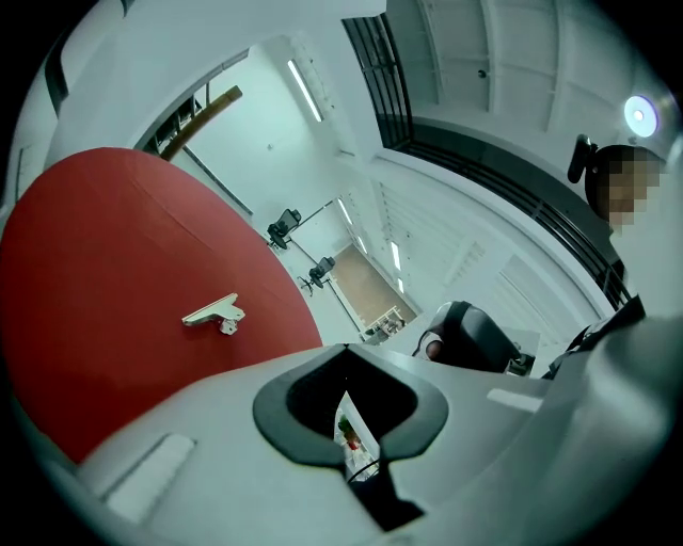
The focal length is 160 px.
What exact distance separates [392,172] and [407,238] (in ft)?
5.87

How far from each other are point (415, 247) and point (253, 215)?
3.83m

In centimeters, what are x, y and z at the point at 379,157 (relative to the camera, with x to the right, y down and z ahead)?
(61.8, -193.3, 238.1)

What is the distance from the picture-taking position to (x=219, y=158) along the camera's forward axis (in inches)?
82.41

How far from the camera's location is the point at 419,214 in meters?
2.55

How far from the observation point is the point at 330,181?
3.72 m

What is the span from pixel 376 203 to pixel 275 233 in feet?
7.51

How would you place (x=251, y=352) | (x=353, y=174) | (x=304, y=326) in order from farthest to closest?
(x=353, y=174), (x=304, y=326), (x=251, y=352)

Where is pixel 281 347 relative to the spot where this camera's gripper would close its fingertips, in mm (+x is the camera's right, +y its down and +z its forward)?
(-188, 170, 316)

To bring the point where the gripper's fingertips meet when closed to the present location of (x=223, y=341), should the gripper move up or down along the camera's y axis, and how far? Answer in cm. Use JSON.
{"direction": "down", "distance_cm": 9.1}

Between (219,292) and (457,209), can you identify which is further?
(457,209)

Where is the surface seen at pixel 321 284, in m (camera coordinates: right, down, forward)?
(-0.615, 0.399, 4.604)

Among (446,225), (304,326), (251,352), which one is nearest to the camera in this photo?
(251,352)

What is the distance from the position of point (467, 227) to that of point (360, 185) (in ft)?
9.54

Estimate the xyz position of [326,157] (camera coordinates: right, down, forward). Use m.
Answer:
(-0.384, -2.558, 3.185)

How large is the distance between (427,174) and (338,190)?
2690 millimetres

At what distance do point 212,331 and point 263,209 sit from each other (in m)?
3.79

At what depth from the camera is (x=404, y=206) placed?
9.110ft

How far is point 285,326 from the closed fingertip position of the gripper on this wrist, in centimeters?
48.4

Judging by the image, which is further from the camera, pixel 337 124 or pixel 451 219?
pixel 337 124

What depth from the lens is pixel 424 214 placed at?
8.019 feet

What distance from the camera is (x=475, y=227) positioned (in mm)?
1501

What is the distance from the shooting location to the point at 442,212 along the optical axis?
1862 mm

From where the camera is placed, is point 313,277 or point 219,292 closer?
point 219,292

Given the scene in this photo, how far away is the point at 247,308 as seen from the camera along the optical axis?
40.3 cm

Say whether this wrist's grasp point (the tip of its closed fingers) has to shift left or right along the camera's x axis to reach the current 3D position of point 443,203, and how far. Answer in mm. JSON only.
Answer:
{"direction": "right", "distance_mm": 1219}

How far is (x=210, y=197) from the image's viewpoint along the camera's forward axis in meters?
0.56
